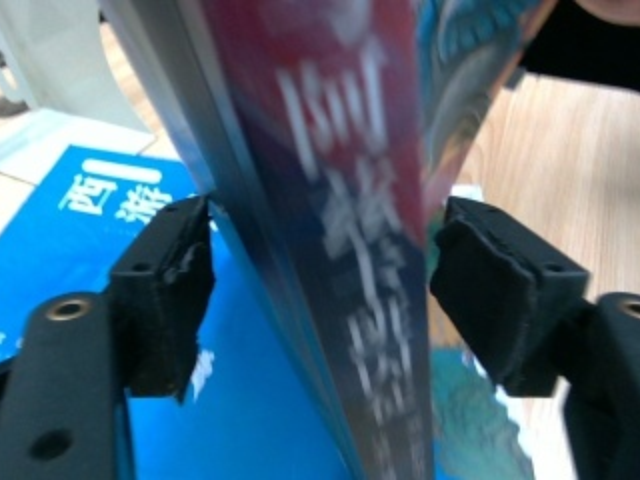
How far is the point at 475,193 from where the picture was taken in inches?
11.44

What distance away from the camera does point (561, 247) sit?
257 mm

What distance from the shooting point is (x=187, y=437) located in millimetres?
148

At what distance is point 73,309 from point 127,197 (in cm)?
17.6

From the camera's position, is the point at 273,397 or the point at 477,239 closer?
the point at 477,239

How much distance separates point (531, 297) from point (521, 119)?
0.33m

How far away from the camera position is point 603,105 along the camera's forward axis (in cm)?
37.3

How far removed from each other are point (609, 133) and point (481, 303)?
1.090ft

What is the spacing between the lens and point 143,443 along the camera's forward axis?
14.7 centimetres

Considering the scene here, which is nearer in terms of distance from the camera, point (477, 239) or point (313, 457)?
point (477, 239)

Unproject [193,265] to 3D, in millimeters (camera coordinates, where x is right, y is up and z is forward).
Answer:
(-26, -5, 86)

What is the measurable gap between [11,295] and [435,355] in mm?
186

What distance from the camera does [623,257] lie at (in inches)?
9.94

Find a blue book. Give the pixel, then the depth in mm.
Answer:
(75, 263), 202 mm

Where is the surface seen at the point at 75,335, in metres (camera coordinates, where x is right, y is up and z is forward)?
(-0.037, -0.015, 0.064)

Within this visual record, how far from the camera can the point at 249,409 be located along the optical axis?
15.6cm

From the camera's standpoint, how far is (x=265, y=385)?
163 millimetres

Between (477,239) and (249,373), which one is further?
(249,373)
